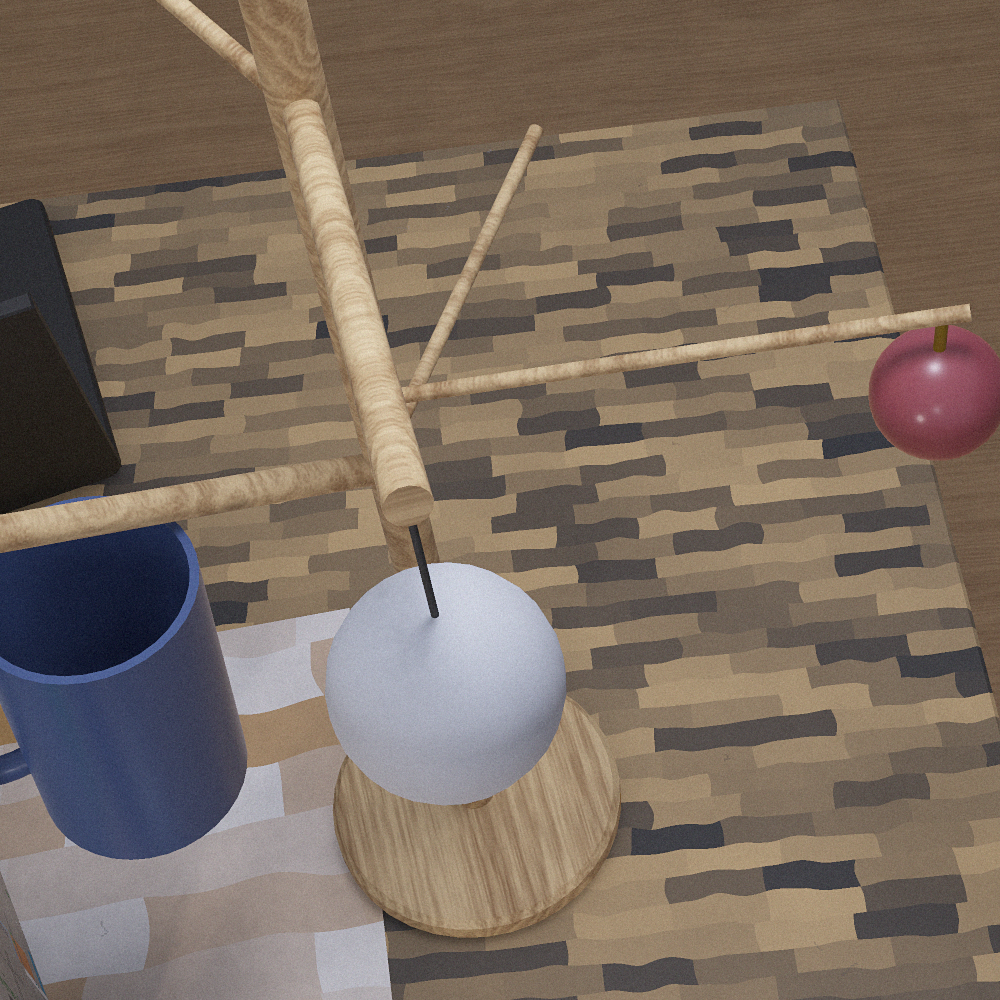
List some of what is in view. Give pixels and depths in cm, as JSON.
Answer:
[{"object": "ball", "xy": [936, 394], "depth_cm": 56.1}]

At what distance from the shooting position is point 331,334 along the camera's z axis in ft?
1.880

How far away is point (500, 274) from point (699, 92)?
1.104 m

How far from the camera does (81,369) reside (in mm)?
1000

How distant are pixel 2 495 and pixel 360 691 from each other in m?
0.569

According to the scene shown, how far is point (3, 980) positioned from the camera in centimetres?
69.8

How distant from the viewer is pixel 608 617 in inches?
34.56

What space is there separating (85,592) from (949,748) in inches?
15.48

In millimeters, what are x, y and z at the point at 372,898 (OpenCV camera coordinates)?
(-55, 171, 794)

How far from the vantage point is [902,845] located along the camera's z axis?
0.790 metres

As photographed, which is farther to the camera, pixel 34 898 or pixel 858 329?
pixel 34 898

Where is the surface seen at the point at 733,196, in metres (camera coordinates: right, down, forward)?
(0.131, -0.171, 1.042)

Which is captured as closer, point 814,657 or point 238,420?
point 814,657

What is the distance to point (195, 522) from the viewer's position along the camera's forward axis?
0.942 m

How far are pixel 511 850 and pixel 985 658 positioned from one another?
88.1 cm

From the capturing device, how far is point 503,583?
1.409ft

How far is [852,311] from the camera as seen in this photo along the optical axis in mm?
979

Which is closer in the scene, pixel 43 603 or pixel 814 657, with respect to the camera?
pixel 43 603
